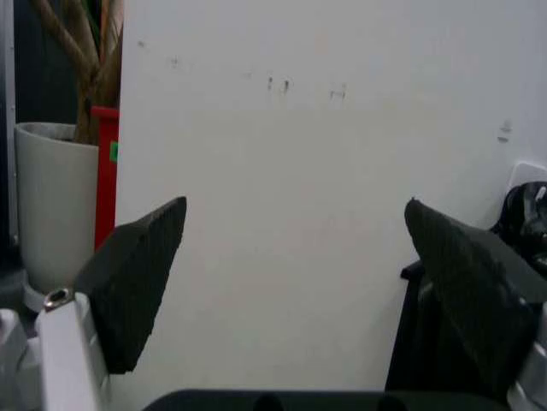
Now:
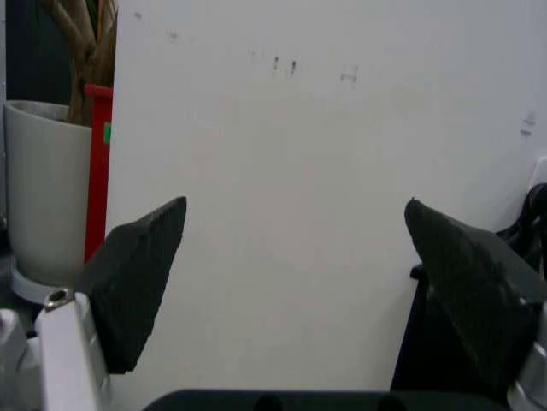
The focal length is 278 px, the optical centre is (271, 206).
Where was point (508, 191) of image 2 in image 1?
[489, 194]
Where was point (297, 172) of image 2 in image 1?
[292, 183]
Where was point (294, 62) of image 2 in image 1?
[287, 81]
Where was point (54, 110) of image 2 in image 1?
[61, 130]
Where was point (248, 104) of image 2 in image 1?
[245, 122]
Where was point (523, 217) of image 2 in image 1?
[503, 218]
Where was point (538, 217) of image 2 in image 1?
[516, 217]
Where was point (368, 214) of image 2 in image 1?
[360, 220]
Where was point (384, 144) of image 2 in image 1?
[372, 154]
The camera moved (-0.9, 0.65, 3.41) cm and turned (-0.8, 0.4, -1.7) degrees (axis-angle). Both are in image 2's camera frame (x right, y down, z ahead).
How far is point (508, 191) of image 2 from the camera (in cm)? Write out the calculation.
Same point in image 1: (489, 194)
Lens distortion: small
With the camera's turn undone = (489, 194) rotated by (0.8, -0.4, 1.7) degrees = (486, 197)
Disparity in x = 486 - 508 = -22 px
Pixels from centre = 486 - 271 = 215 px
Depth = (focal length · move right - pixels from centre · move ahead) / disparity = (278 · (-0.9) - 215 · 3.41) / (-22) = (-250.2 - 733.15) / (-22) = -983.35 / (-22) = 44.7 cm
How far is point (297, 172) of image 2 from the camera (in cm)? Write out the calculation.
Same point in image 1: (292, 183)
Lens distortion: small, but non-square pixels can throw off triangulation
Depth by eye ≈ 49.0 cm
